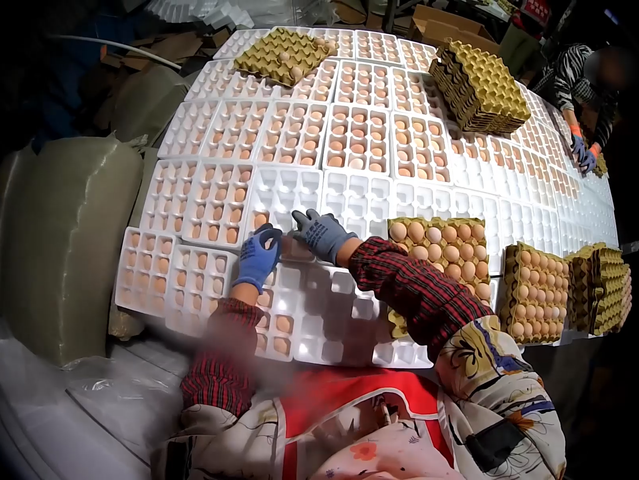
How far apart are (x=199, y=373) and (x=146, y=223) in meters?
0.554

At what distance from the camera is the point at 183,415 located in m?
0.224

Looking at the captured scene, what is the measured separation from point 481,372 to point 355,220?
0.476 m

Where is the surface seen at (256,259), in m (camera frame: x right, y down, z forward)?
(-0.125, 0.038, 0.473)

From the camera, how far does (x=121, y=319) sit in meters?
0.556

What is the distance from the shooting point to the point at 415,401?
228mm

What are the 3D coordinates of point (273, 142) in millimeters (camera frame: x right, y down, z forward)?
(-138, -295, 690)

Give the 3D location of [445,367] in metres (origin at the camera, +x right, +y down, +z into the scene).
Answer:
(0.165, 0.166, 0.257)

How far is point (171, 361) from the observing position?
786mm

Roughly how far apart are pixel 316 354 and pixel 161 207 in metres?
0.624

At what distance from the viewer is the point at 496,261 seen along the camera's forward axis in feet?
1.909

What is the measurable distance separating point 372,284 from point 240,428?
0.302 meters

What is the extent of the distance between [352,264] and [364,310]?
25.9 cm

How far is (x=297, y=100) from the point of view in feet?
2.234

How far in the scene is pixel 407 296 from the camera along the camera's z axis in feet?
1.146

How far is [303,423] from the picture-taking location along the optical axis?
0.222m

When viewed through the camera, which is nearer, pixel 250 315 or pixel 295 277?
pixel 250 315

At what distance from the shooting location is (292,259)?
591 millimetres

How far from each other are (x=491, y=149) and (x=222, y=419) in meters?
0.989
